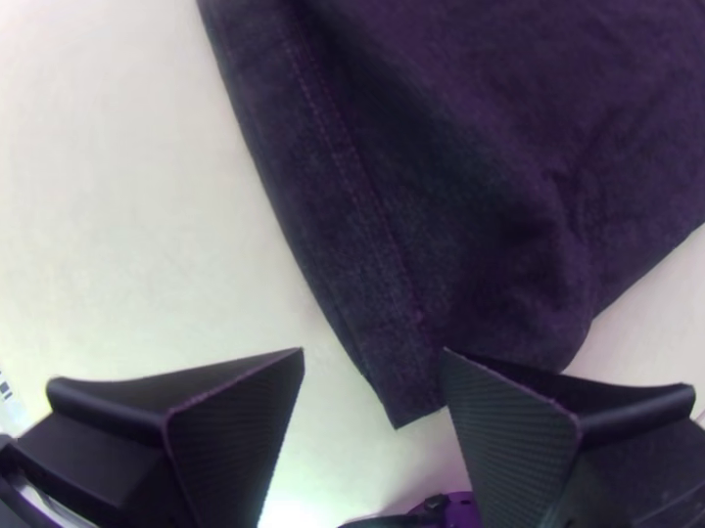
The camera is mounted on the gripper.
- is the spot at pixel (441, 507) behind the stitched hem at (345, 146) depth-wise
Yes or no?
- yes
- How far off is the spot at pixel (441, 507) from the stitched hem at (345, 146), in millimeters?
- 174 mm
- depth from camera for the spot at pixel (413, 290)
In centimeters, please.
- 11.7 cm
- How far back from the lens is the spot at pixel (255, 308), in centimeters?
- 12.0 cm
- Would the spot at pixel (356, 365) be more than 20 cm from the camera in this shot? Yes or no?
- no
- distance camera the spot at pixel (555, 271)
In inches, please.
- 4.5 in
